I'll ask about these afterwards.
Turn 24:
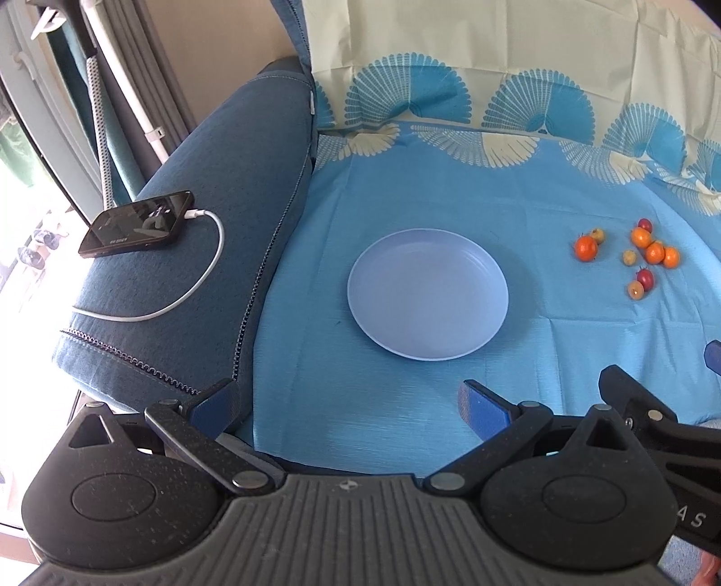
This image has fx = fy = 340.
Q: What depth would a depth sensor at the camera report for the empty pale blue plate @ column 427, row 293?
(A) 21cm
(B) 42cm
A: B
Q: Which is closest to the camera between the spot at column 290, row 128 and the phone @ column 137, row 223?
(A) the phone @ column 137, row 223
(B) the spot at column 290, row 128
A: A
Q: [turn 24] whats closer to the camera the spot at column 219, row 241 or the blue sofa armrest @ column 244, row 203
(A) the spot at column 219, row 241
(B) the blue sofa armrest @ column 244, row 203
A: A
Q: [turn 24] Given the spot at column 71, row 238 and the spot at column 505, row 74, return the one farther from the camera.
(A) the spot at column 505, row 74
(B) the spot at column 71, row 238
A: B
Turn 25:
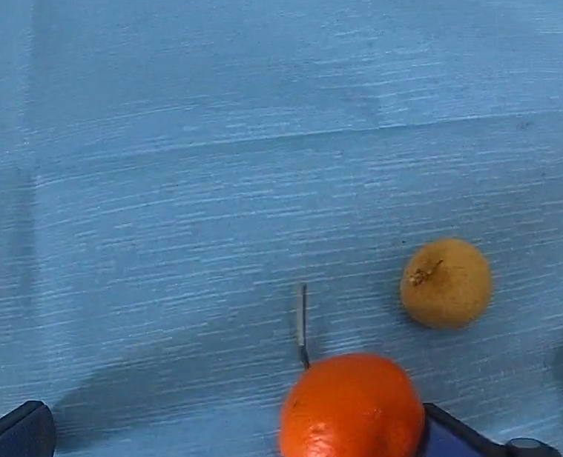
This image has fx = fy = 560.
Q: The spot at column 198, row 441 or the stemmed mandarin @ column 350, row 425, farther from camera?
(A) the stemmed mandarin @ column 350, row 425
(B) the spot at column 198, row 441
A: B
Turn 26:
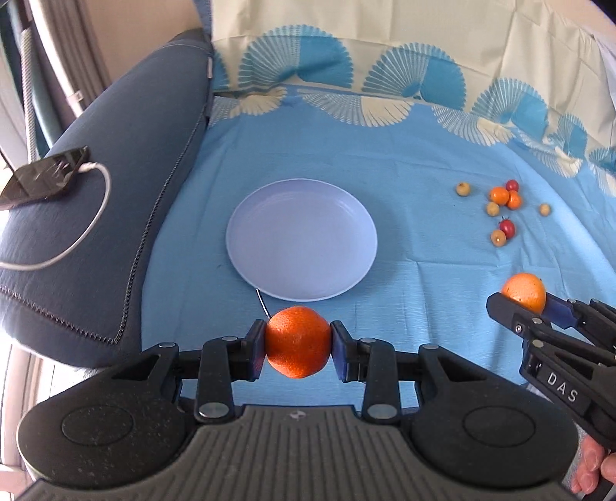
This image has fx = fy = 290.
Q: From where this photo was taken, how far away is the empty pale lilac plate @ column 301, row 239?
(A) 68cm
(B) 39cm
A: B
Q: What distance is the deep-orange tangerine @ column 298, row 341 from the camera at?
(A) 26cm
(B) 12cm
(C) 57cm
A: B
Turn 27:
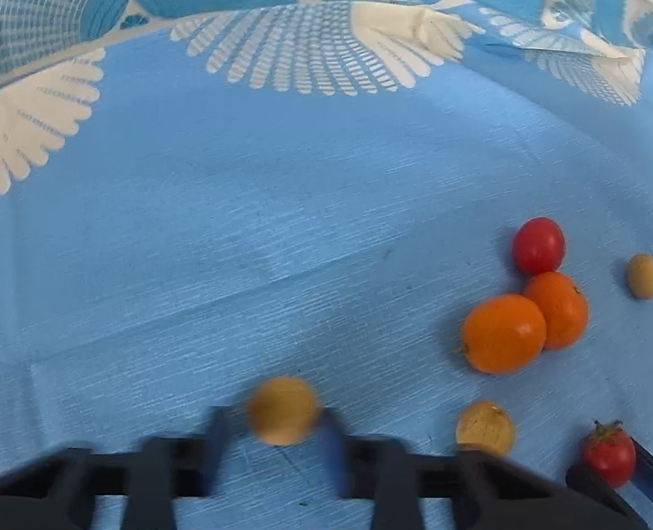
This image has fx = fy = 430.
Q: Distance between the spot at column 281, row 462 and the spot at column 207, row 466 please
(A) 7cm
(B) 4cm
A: A
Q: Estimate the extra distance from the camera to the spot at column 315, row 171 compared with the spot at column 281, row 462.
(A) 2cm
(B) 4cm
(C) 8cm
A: C
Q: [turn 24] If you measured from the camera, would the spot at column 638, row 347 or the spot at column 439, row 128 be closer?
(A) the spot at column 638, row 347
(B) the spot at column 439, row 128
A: A
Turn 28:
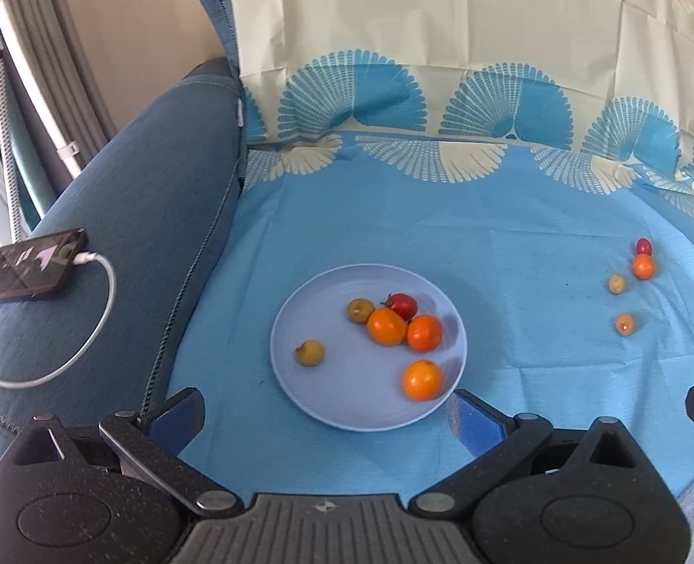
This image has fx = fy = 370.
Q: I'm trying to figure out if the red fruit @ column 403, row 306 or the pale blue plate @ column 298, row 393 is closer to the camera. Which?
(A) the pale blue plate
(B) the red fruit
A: A
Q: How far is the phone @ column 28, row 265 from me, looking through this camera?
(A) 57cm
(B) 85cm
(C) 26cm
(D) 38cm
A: C
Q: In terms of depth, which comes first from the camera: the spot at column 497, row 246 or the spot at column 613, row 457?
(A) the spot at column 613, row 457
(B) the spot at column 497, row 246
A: A
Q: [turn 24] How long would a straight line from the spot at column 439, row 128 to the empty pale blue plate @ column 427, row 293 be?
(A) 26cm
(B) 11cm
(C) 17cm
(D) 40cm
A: D
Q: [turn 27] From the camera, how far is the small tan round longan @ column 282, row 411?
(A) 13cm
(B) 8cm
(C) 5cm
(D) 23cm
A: A
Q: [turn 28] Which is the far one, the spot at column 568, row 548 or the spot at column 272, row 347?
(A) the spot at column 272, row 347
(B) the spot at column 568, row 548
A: A
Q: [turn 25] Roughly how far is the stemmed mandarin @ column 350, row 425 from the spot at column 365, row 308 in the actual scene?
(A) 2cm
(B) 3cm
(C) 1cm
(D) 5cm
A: D
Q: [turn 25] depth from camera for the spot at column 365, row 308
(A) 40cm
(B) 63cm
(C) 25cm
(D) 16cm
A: D
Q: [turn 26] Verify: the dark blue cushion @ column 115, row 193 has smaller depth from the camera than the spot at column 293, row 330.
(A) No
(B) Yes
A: A
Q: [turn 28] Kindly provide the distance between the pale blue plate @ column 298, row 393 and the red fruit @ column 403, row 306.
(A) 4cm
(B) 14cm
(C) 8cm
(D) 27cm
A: B
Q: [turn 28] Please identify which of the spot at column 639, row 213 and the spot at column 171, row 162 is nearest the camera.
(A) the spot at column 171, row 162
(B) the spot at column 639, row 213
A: A
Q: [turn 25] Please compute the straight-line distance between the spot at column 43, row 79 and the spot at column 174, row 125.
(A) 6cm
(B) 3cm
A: A
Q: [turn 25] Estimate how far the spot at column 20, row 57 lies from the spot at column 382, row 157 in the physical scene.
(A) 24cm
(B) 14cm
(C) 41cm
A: B
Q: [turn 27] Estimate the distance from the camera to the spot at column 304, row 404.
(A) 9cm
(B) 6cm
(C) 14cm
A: C
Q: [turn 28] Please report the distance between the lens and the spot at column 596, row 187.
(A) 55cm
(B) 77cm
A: A
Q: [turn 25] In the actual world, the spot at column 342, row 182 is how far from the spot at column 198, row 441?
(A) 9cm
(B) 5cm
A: A
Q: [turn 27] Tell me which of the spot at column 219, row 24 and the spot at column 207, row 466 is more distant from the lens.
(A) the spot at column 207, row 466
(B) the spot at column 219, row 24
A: B
